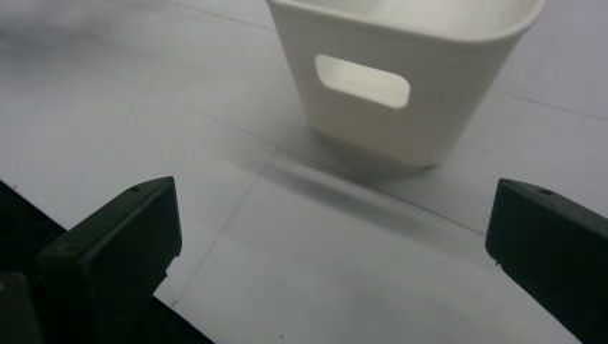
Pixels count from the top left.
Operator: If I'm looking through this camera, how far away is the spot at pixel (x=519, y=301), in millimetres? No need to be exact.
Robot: 141 millimeters
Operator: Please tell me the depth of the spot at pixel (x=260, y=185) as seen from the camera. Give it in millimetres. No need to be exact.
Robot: 186 millimeters
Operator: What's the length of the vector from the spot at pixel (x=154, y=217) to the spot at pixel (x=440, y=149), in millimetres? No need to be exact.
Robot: 131 millimeters
